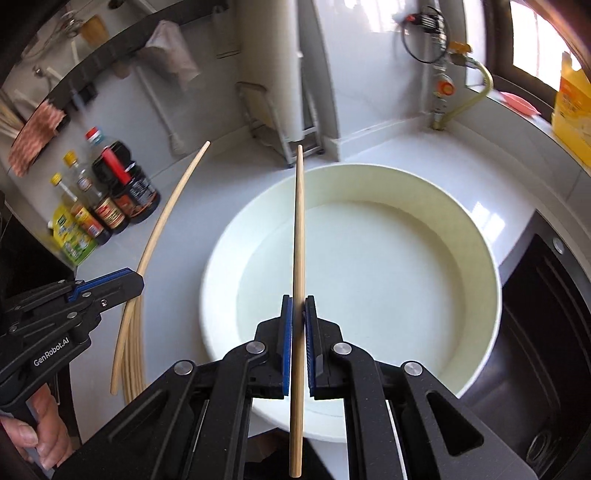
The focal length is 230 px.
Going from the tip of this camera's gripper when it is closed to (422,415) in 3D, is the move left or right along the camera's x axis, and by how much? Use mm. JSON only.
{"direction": "right", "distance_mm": 33}

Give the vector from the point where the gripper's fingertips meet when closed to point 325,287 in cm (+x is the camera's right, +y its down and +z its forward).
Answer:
(3.0, 0.2, 11.2)

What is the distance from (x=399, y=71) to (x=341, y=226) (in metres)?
0.358

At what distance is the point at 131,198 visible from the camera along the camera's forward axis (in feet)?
1.310

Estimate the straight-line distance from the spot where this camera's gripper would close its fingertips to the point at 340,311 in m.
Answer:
0.106

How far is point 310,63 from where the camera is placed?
0.280 m

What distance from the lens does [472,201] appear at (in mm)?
291

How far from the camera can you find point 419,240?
0.247 meters

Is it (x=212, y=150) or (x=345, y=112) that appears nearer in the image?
(x=345, y=112)

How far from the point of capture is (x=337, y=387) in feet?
0.206

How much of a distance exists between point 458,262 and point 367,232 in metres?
0.120

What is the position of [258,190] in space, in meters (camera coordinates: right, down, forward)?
(-0.071, -0.113, 0.405)

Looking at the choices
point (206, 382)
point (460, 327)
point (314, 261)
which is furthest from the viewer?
point (314, 261)

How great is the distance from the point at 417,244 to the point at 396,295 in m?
0.072

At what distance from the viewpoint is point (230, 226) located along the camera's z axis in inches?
9.76

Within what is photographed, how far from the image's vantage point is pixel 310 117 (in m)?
0.366

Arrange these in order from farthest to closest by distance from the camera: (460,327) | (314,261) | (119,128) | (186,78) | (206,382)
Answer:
1. (119,128)
2. (186,78)
3. (314,261)
4. (460,327)
5. (206,382)

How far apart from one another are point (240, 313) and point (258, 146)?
1.377 ft

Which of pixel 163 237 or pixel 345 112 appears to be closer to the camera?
pixel 345 112

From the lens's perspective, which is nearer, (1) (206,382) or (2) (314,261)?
(1) (206,382)

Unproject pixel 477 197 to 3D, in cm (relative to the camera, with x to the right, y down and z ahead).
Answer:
(31.2, -9.4, 29.4)

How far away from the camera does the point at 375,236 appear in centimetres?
26.2

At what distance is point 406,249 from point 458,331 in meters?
0.113

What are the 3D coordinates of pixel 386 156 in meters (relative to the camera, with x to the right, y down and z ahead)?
(0.176, -0.187, 0.391)

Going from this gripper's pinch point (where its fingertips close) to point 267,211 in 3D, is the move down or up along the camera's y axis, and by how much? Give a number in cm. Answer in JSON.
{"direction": "up", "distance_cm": 8.7}

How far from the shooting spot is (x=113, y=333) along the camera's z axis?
291mm

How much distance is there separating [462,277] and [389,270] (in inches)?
3.57
